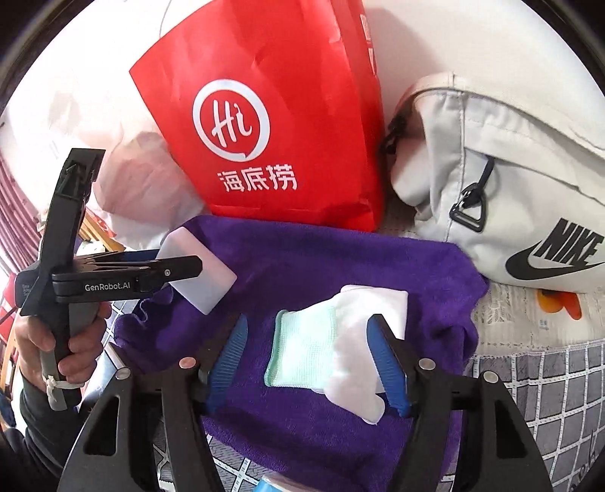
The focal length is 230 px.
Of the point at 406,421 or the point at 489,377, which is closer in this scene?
the point at 489,377

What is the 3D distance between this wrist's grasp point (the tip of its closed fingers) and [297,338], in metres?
0.057

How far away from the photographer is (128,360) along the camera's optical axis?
0.163 meters

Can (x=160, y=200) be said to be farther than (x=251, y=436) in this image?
Yes

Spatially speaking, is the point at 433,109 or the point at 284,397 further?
the point at 284,397

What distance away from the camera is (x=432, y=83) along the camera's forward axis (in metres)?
0.118

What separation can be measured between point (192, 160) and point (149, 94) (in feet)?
0.328

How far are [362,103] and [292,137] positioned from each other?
6.2 centimetres

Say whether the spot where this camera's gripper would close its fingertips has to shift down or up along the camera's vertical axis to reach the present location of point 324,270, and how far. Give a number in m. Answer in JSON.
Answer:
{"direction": "up", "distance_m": 0.024}

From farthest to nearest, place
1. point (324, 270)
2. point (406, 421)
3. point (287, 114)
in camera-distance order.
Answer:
point (324, 270) → point (287, 114) → point (406, 421)

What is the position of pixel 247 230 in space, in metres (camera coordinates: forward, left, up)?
(0.265, 0.069, 0.032)

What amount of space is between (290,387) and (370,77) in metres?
0.270

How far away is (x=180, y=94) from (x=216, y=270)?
17.9cm

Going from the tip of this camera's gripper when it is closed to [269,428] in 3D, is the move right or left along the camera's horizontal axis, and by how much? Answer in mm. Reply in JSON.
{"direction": "left", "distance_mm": 31}

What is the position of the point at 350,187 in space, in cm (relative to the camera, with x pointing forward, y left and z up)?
(19.2, -3.7, 6.1)

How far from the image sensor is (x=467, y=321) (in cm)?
13.4

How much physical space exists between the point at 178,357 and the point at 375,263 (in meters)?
0.226

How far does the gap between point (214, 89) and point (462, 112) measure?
0.197 metres

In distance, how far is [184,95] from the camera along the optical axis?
15.6cm

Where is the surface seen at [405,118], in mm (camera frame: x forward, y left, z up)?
(180, -94, 133)

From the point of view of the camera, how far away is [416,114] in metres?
0.157

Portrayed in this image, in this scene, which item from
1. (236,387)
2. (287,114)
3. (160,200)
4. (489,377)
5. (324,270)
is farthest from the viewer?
(160,200)

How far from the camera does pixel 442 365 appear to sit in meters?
0.132

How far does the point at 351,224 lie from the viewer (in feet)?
0.742

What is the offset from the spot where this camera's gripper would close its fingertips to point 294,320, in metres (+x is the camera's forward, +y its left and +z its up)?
(0.061, 0.012, -0.016)

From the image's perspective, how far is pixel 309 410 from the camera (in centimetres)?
15.2

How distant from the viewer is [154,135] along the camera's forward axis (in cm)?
29.1
